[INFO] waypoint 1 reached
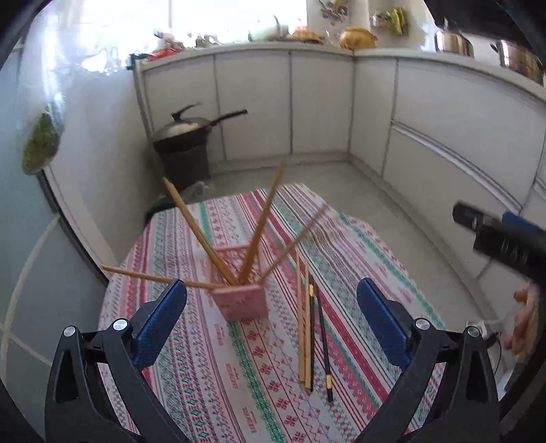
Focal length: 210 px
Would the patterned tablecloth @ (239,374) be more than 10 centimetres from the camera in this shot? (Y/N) Y.
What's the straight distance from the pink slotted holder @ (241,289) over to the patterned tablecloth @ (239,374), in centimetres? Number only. 13.1
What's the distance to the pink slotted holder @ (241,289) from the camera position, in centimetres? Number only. 23.7
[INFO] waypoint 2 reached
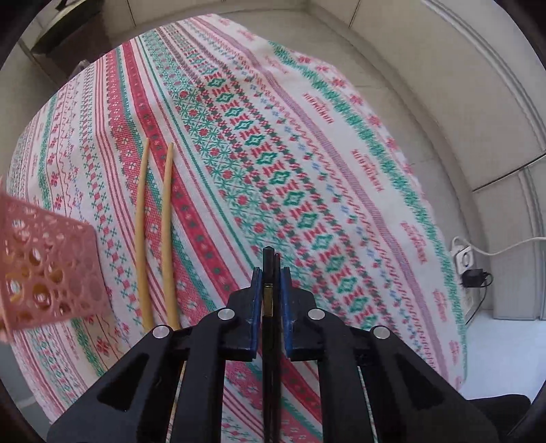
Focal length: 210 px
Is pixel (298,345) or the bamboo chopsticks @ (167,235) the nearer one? pixel (298,345)
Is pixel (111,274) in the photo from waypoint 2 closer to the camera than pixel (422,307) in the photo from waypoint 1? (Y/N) Y.
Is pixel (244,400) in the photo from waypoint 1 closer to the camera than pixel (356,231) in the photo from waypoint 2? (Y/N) N.
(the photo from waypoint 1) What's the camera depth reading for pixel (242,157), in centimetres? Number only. 121.5
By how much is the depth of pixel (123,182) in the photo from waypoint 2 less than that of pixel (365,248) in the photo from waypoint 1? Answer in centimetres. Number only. 27.3
